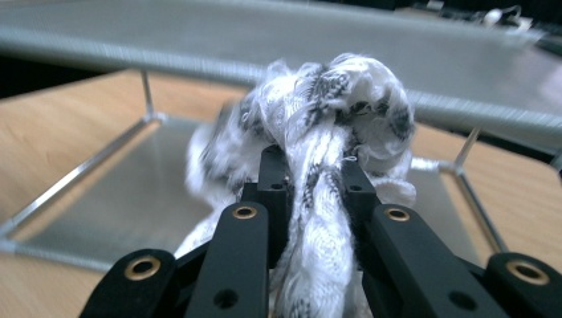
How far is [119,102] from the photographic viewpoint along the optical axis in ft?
1.63

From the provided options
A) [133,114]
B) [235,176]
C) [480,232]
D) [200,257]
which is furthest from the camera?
[133,114]

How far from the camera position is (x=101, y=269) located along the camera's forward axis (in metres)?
0.24

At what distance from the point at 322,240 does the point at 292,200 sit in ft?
0.05

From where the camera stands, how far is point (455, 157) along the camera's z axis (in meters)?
0.46

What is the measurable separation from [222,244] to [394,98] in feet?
0.25

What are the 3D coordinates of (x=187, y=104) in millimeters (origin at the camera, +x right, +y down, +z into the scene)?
(-167, -101, 519)

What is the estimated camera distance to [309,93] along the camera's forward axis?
0.10 m

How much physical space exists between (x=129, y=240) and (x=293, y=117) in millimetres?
241

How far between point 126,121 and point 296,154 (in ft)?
1.42

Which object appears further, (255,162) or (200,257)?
(255,162)

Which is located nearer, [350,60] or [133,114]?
[350,60]

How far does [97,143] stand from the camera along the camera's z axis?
1.286ft

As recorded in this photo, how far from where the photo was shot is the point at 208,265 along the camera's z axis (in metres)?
0.06

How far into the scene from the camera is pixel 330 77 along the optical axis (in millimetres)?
98

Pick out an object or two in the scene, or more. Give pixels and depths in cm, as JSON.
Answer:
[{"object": "fabric", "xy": [325, 133], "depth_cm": 9.8}]

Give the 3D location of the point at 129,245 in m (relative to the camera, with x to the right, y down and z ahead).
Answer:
(-0.139, 0.079, 0.264)

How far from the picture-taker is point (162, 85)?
0.58 metres
